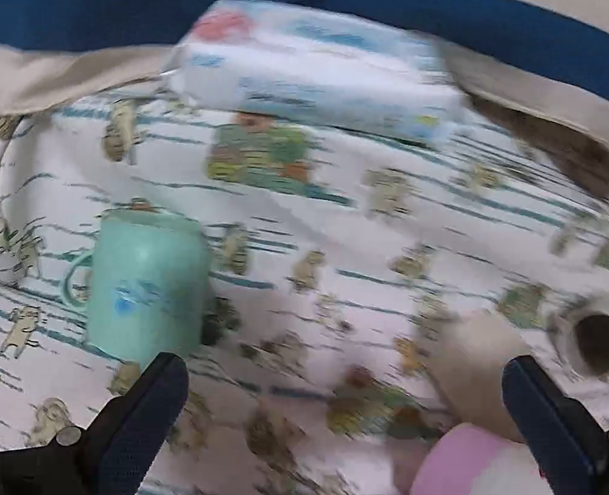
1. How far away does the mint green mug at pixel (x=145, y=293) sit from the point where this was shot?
about 8.7 inches
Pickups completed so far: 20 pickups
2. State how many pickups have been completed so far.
So far, 20 pickups have been completed.
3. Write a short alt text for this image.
A gripper's dark fingers reach over a patterned cloth holding a mug, a plastic packet and other household items.
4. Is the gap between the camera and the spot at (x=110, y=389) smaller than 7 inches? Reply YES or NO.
NO
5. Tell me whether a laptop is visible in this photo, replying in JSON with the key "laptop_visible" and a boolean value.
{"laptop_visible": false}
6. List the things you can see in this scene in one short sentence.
I can see a mint green mug, a white and blue packet, a pink and white object, a beige object, a dark round-ended object and a patterned cloth, with two gripper fingers in front.
